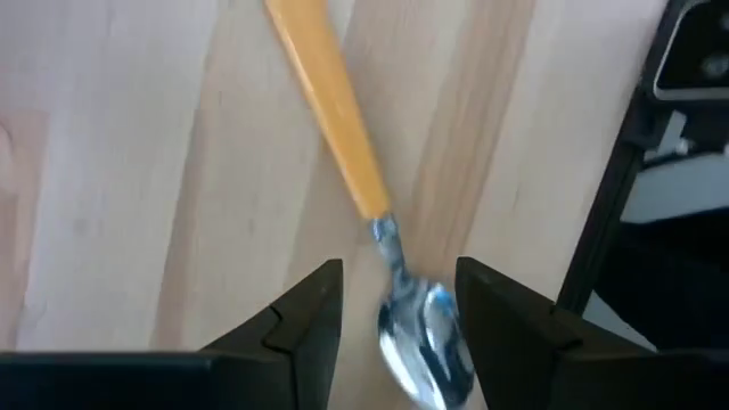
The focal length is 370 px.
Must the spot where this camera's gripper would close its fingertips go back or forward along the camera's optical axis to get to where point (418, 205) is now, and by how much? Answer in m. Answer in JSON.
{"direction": "forward", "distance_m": 0.054}

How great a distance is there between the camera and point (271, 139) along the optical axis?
0.466 feet

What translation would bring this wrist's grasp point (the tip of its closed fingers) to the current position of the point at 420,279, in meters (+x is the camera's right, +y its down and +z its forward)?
(0.014, 0.013, 0.056)

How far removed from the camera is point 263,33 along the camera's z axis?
0.133 metres

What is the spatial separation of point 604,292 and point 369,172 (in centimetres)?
14.9

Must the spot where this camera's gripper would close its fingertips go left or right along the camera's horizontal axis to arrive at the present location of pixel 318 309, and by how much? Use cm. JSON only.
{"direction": "left", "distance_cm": 2.0}

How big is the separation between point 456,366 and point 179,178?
0.135 metres

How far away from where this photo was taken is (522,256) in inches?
7.19

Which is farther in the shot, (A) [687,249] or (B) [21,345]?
(A) [687,249]

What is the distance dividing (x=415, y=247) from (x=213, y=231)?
85 mm

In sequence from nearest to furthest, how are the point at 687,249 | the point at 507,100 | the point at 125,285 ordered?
the point at 125,285, the point at 507,100, the point at 687,249

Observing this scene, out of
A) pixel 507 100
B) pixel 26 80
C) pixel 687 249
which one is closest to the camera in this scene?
pixel 26 80

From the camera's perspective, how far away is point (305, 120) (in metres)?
0.144

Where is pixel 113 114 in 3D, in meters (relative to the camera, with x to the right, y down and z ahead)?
(-0.089, -0.033, 0.127)

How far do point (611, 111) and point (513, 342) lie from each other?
156 mm

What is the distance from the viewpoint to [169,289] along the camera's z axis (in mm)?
145

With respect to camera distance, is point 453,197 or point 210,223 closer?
point 210,223

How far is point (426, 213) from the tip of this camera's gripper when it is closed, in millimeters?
60

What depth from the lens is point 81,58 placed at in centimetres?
12.2

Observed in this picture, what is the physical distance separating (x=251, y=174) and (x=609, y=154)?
171 millimetres

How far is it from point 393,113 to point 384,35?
3.0 centimetres

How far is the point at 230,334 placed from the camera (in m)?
0.064

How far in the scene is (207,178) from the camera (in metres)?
0.139

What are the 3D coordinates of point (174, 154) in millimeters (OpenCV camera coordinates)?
(-71, -20, 135)

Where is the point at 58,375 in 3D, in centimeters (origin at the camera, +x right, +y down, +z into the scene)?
(-3.0, 1.6, 3.6)

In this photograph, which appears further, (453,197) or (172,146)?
(453,197)

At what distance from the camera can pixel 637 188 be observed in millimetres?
185
